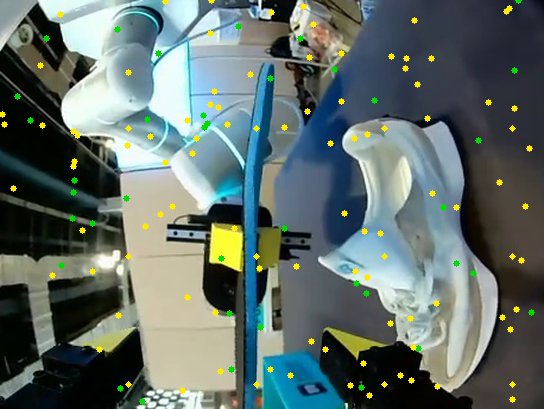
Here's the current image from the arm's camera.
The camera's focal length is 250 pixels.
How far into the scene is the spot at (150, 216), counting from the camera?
206 cm

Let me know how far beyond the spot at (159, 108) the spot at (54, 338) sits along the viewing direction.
145 cm

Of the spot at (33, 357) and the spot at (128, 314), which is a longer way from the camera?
the spot at (128, 314)

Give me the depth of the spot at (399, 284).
17 cm

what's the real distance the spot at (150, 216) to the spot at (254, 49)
220 cm

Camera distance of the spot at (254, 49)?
254 cm

